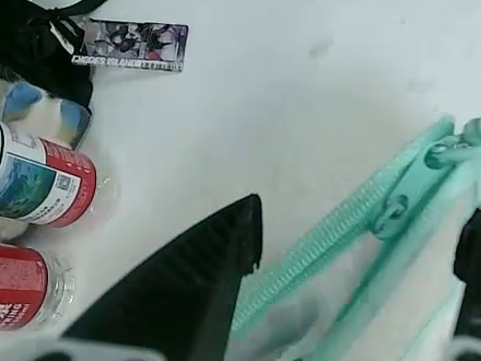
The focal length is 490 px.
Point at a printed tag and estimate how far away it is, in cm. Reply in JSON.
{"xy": [133, 44], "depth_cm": 48.6}
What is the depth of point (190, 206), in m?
0.419
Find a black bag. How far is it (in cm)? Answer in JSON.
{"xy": [9, 31], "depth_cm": 43.6}
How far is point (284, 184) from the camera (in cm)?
39.6
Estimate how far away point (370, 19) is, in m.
0.426
